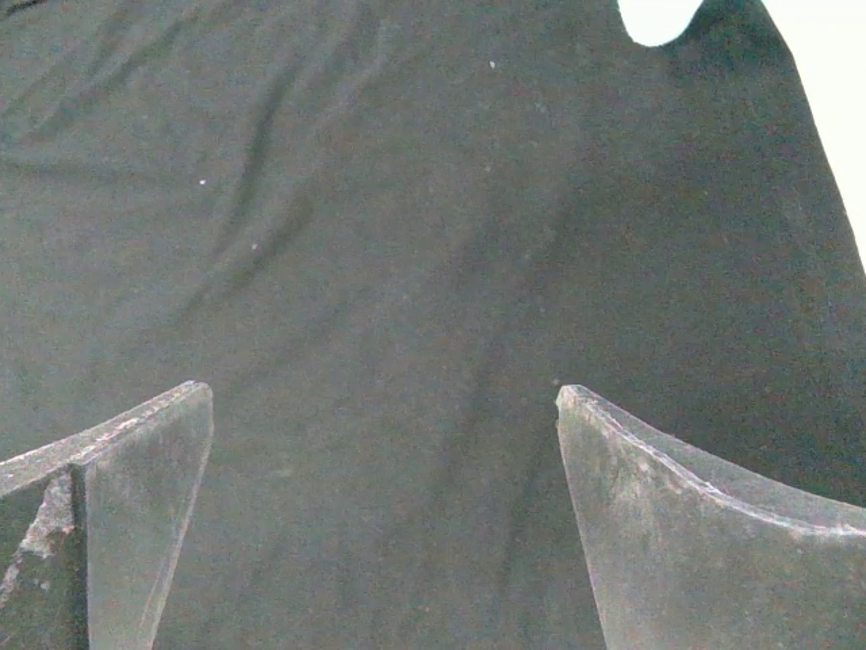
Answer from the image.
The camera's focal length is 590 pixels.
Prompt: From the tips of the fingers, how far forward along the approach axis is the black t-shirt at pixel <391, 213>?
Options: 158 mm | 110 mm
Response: 158 mm

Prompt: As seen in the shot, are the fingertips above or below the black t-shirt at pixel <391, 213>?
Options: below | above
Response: below

